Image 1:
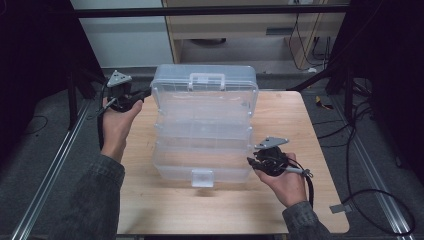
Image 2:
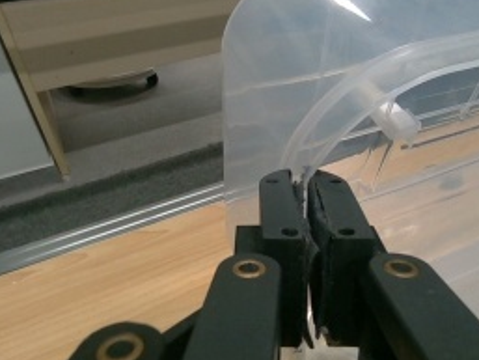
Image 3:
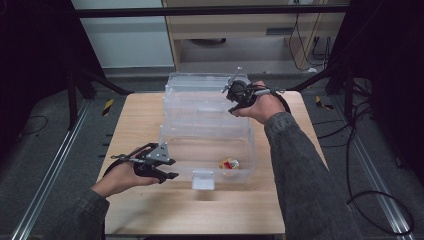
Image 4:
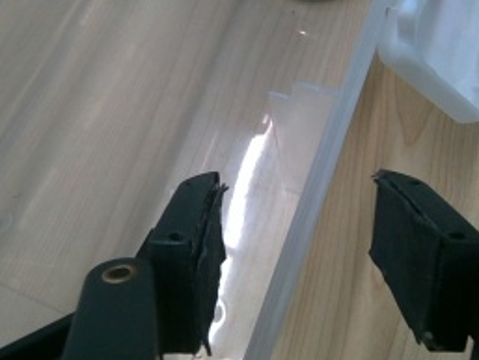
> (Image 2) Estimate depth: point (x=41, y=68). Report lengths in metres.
1.21 meters
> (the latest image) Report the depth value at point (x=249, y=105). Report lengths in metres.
0.21 meters
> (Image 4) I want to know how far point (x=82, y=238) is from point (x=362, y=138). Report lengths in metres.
0.15 meters
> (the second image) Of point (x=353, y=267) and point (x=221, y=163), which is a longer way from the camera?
point (x=221, y=163)
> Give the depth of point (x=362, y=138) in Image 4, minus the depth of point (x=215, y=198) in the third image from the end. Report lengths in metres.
-1.12 meters
